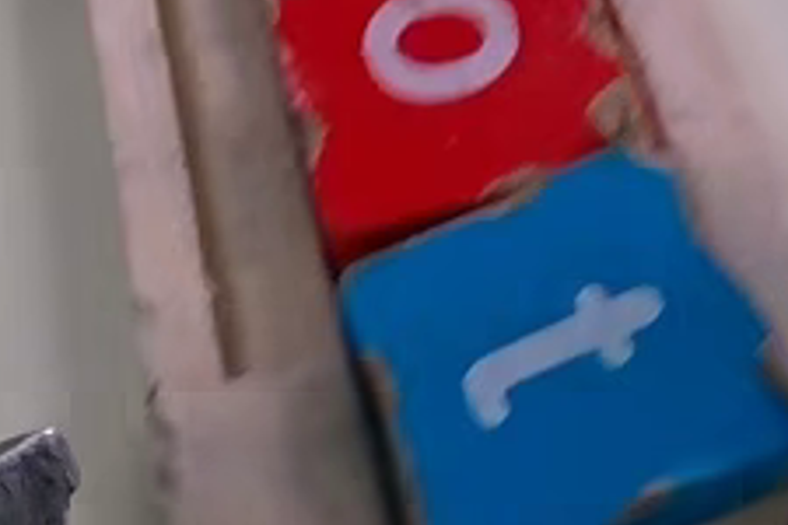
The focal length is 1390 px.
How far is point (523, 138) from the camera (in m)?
0.12
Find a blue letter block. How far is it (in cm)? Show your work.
Location: (583, 404)
Edges: (394, 458), (744, 297)
Size in pixels = √((744 - 394)² + (458 - 297)²) = 385 px
Real size ≈ 3.2 cm
Depth = focal length · real size / size in pixels = 1390 · 3.2 / 385 = 11.6 cm
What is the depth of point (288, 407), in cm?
11.8
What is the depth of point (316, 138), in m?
0.13
